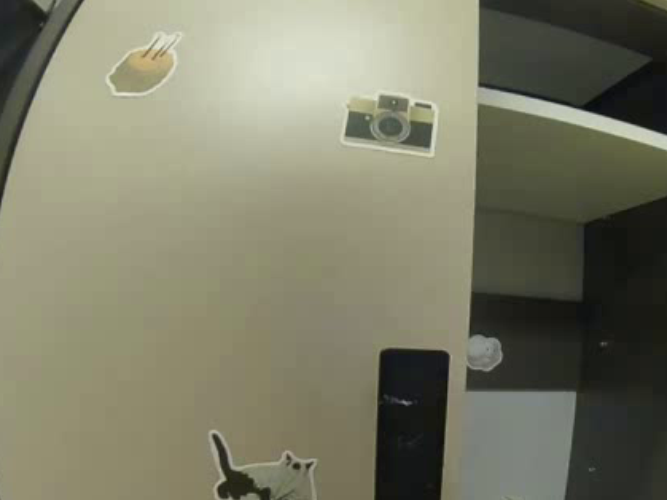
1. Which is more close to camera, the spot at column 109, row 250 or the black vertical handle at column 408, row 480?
The black vertical handle at column 408, row 480
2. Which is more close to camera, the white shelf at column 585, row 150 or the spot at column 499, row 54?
The white shelf at column 585, row 150
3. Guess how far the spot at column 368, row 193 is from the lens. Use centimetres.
25.5 centimetres
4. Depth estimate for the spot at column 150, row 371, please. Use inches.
8.9 inches
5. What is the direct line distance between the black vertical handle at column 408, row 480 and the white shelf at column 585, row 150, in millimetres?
310 millimetres
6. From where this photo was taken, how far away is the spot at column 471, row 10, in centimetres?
29.2 centimetres
